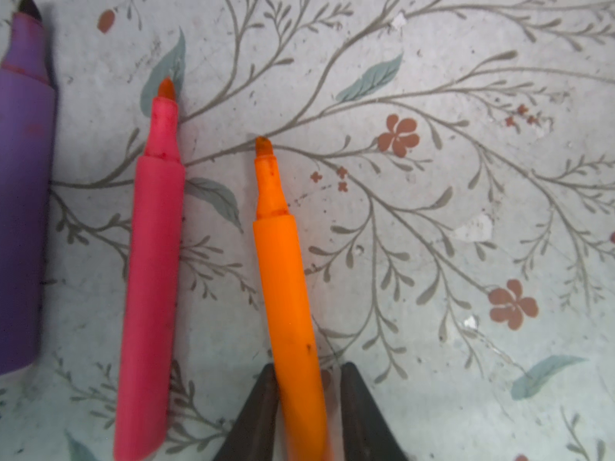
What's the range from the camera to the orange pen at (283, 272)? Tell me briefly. 8.4 centimeters or so.
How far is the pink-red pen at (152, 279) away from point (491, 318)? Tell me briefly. Best guess: 12.3 centimeters.
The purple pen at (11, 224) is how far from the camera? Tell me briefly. 8.7 centimeters or so.
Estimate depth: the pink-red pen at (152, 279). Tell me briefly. Looks like 8.6 centimeters.
